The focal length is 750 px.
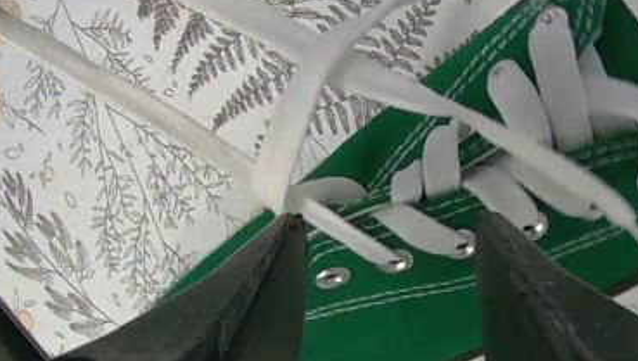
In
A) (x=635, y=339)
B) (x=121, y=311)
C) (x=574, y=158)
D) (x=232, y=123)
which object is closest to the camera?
(x=635, y=339)

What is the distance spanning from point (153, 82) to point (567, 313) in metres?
0.24

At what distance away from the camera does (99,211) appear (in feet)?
1.05

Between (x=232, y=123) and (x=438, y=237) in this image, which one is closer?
(x=438, y=237)

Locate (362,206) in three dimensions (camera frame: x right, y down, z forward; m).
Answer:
(0.012, 0.006, 0.192)

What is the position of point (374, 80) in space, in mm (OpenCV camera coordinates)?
(13, -23, 173)

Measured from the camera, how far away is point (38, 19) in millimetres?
332

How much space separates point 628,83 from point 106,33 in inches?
8.56

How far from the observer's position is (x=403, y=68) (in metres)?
0.25

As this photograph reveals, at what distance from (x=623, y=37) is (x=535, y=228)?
0.174 ft

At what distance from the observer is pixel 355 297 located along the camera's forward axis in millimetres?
207

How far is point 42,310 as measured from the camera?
339mm

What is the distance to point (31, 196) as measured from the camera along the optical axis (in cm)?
33.9

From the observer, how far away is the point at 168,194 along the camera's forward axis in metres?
0.30

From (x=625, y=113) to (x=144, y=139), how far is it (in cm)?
19.7

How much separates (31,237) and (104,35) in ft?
0.31

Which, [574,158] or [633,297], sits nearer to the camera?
[574,158]

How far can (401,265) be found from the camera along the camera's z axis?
0.20 metres

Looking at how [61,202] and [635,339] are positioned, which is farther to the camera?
[61,202]

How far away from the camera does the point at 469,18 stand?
0.790 ft

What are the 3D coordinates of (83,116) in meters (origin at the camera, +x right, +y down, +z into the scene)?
(-0.097, -0.027, 0.323)

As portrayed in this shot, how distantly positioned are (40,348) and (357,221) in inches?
8.16

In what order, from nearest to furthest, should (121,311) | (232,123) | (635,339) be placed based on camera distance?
(635,339) → (232,123) → (121,311)
